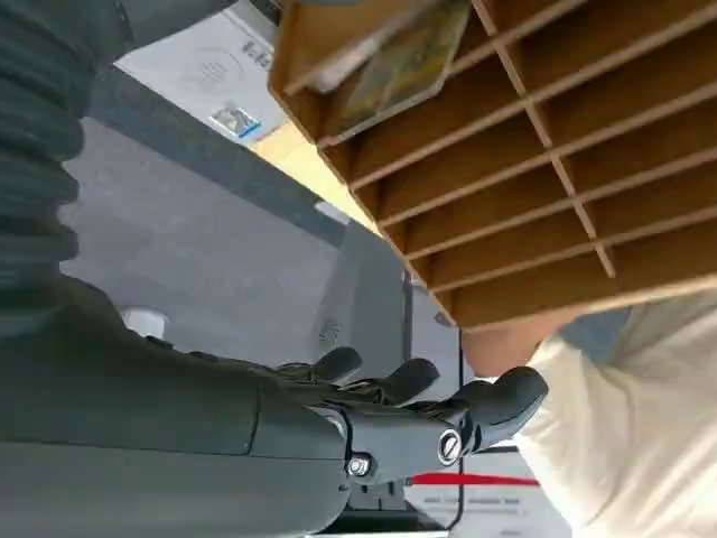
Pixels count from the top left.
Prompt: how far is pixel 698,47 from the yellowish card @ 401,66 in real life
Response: 4 inches

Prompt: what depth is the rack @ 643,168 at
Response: 7 inches

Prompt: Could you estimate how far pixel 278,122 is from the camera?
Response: 12 inches

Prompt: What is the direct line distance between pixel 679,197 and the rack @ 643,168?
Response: 1 inch

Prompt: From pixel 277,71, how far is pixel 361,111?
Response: 2 inches

